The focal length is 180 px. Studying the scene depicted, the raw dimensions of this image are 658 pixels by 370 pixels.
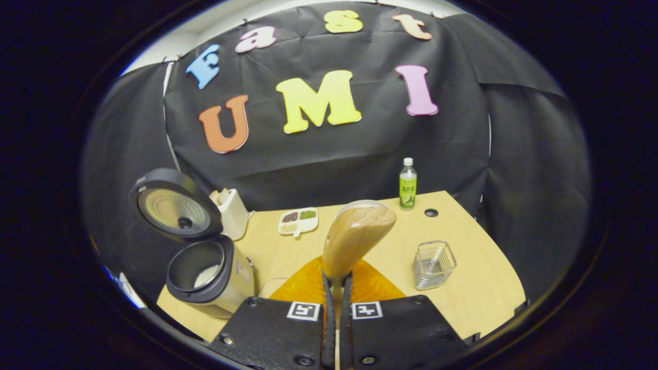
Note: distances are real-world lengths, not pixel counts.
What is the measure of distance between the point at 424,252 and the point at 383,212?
0.35 meters

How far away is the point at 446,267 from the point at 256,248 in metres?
0.59

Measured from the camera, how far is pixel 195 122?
621 millimetres

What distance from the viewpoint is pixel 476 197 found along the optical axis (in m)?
0.78

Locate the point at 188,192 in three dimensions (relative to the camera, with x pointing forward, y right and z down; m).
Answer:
(0.252, -0.277, 0.015)

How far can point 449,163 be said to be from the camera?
28.77 inches

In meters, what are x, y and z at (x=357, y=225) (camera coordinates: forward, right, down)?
(0.080, 0.013, 0.022)

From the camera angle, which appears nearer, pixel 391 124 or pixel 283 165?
pixel 391 124

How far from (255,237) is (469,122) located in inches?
47.46

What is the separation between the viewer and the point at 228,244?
12.95 inches

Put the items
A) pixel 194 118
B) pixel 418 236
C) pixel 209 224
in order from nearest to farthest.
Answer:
pixel 209 224 < pixel 418 236 < pixel 194 118

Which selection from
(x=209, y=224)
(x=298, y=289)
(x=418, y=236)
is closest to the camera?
(x=298, y=289)

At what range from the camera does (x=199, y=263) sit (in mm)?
326

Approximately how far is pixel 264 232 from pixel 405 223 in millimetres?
531

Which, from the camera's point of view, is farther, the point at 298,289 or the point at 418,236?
the point at 418,236

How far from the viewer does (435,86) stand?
1.905 ft

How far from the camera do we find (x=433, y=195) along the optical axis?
63.5 cm

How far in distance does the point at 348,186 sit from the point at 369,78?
60.4 cm

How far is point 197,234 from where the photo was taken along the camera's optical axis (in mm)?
325

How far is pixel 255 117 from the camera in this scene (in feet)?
2.30

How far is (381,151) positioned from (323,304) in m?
0.76

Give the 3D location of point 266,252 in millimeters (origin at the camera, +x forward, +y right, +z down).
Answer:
(514, -212, 258)
